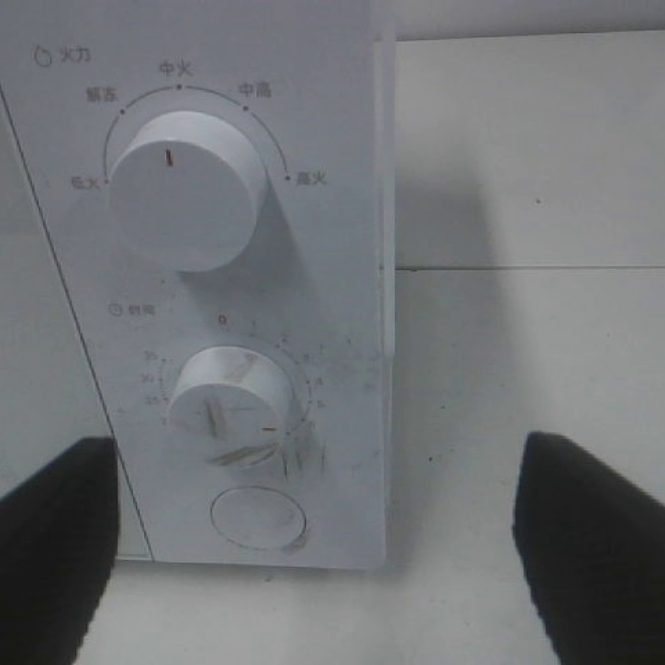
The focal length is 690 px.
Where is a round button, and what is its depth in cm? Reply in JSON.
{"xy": [256, 518], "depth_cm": 25.7}
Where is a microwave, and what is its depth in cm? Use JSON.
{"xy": [133, 197], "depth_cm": 16.7}
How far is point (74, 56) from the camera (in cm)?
16.6
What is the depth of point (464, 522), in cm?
30.7
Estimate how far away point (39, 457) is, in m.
0.252
